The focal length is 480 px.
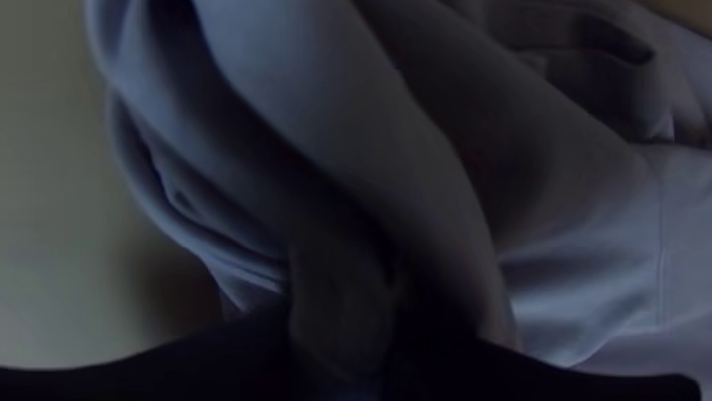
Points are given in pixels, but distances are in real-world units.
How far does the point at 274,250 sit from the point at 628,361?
5.69 inches

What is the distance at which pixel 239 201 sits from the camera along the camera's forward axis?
9.8 cm

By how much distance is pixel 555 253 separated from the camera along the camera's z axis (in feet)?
0.424

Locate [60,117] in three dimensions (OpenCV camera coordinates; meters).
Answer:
(-0.082, -0.023, 0.115)

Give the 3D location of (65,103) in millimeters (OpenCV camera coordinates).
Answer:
(-81, -27, 115)

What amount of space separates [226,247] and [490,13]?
0.098 metres

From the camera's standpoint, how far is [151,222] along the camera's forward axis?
0.123 metres

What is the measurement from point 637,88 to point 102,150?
0.548 feet

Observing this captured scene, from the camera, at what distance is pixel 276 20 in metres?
0.083

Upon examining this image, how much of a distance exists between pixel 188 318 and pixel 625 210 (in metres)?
0.134

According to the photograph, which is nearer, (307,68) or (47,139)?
(307,68)

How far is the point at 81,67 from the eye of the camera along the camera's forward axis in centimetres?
11.4

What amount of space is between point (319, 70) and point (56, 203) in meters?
0.088

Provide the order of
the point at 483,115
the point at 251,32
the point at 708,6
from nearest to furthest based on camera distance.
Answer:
the point at 251,32 → the point at 483,115 → the point at 708,6

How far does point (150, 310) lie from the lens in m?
0.126

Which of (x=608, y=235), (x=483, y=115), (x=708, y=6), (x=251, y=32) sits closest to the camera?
(x=251, y=32)

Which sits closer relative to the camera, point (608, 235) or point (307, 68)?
point (307, 68)

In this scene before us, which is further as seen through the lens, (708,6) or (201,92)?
(708,6)

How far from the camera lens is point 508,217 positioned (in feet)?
0.383

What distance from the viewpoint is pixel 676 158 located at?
0.459ft

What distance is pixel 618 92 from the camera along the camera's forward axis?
138 mm

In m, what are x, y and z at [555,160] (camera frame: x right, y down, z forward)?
(0.052, -0.010, 0.116)

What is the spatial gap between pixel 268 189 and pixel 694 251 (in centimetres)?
15.6
